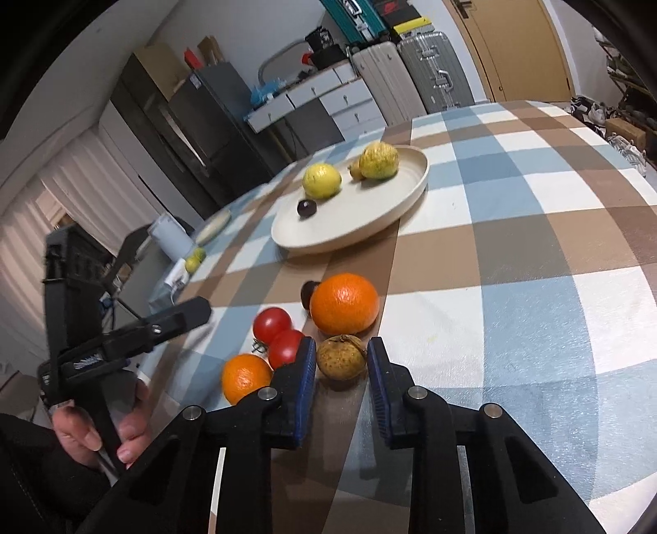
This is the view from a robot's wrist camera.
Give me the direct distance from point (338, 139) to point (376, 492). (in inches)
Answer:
Just about 98.7 in.
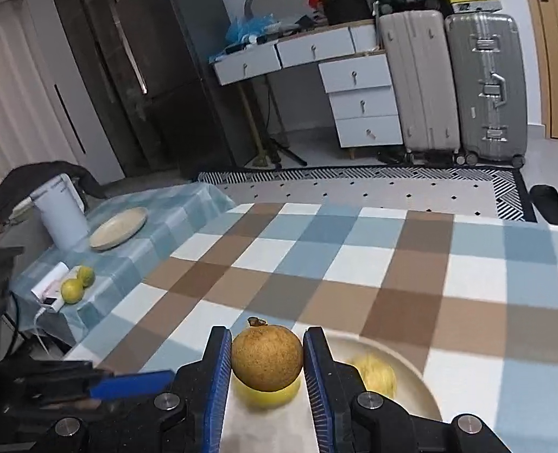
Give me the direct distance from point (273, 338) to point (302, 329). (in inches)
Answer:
Just about 8.1 in.
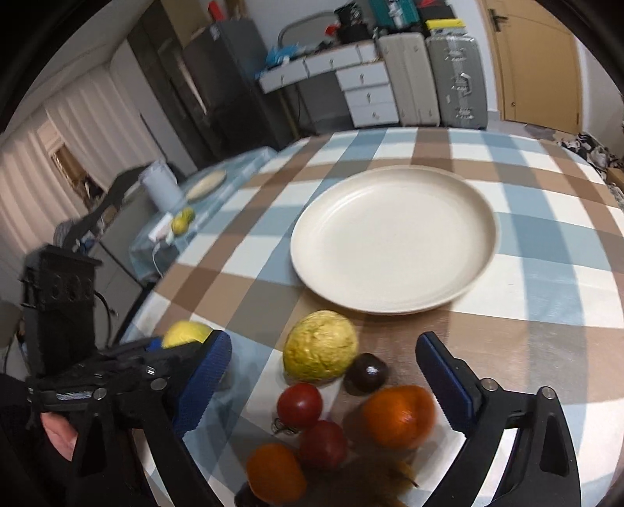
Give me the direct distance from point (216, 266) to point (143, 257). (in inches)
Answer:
Just about 32.9 in.
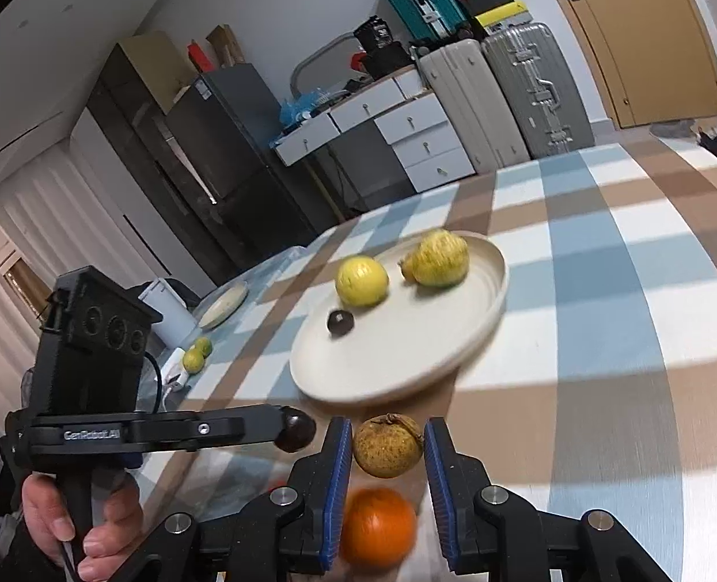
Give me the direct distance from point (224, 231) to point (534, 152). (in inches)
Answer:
Just about 89.0 in.
